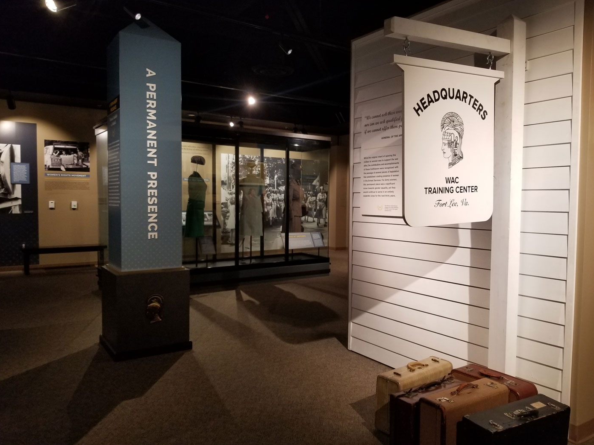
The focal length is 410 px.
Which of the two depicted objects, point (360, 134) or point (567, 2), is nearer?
point (567, 2)

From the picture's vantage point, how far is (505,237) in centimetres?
257

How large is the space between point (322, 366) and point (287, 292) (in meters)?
3.17

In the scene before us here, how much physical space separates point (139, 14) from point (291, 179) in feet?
18.4

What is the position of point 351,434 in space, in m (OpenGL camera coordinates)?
(0.34, -1.35, -2.63)

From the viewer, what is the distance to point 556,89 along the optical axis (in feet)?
8.19

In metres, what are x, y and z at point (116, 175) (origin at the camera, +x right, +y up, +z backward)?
(-1.64, 0.43, -3.78)

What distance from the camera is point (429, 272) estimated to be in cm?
333

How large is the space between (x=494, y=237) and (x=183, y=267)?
2823 mm

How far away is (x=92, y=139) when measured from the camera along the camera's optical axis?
910 centimetres

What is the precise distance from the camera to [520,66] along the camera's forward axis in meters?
2.54

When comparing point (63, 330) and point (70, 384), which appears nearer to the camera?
point (70, 384)

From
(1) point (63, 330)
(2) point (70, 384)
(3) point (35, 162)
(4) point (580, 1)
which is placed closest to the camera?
(4) point (580, 1)

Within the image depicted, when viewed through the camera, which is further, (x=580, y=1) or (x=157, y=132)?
(x=157, y=132)

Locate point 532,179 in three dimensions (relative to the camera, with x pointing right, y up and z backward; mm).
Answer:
(1487, 272, -2614)

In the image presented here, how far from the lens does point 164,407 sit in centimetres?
297

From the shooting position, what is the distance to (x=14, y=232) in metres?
8.43

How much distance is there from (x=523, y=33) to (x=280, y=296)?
496cm

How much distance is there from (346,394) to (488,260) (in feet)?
4.79

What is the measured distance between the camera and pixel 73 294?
655 cm

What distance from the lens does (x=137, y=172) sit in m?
3.75

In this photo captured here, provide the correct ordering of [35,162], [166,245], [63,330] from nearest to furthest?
[166,245] → [63,330] → [35,162]

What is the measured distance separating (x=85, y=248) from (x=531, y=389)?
838 cm
